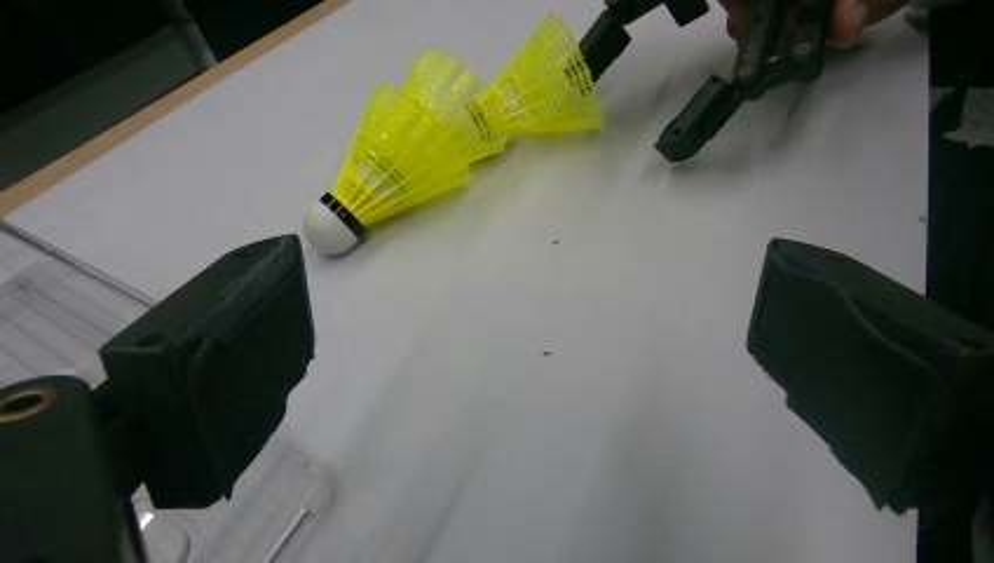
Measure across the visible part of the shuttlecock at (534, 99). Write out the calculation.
True size ~ 5.2 cm
Endpoints: (499, 124), (584, 65)
Apparent size = sqrt((584 - 499)**2 + (124 - 65)**2) = 103 px
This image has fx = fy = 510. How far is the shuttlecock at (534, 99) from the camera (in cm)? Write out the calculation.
Distance = focal length * true size / apparent size = 510 * 5.2 / 103 = 25.7 cm
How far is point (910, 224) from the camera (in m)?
0.209
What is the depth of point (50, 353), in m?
0.236
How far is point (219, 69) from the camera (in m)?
0.503
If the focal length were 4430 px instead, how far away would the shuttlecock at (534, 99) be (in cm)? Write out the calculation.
Distance = focal length * true size / apparent size = 4430 * 5.2 / 103 = 223.7 cm
